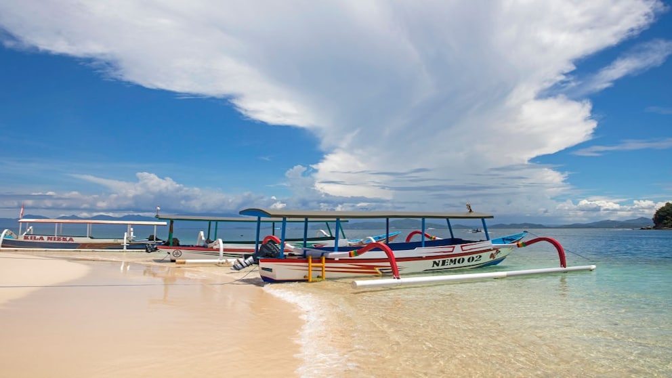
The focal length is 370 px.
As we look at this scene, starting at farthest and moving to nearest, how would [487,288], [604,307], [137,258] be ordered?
[137,258], [487,288], [604,307]

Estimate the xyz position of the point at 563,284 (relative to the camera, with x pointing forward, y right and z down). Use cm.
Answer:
(1441, 875, 367)

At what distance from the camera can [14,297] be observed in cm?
993

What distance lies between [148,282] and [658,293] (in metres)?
18.1

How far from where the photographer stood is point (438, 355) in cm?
626

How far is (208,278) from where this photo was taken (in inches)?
598

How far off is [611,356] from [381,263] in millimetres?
8867

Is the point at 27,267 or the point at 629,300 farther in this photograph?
the point at 27,267

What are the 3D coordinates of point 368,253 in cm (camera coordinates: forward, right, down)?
(1496, 131, 259)

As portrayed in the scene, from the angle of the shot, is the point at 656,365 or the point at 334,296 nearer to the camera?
the point at 656,365

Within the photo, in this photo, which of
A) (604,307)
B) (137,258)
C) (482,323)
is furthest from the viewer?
(137,258)

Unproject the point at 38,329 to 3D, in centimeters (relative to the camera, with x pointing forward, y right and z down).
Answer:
(694, -551, 261)

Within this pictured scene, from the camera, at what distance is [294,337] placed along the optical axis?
276 inches

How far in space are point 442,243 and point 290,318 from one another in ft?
43.6

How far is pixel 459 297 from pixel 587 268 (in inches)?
421

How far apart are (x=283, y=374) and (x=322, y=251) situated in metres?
9.05

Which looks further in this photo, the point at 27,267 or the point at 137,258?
the point at 137,258

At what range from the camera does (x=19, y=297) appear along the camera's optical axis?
32.5 feet

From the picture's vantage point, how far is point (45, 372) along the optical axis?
4.95 meters

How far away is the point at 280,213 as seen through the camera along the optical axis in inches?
529

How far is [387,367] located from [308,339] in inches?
70.9

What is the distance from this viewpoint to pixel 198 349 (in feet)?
19.9

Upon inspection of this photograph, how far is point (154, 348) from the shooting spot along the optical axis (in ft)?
19.8
